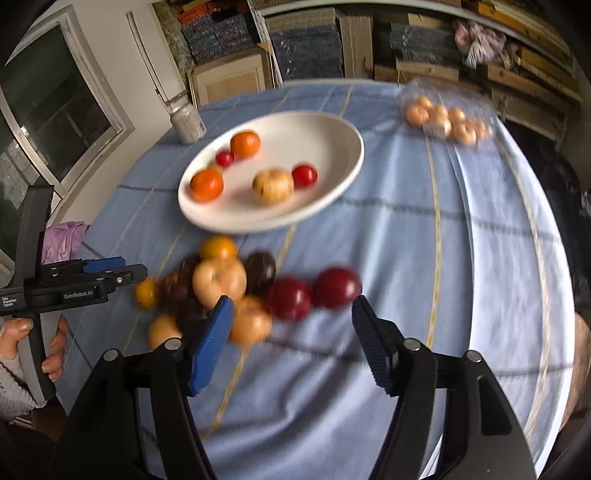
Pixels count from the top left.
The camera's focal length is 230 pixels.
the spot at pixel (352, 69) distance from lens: 95 cm
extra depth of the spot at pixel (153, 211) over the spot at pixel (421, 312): 17 cm
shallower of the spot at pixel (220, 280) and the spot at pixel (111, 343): the spot at pixel (220, 280)
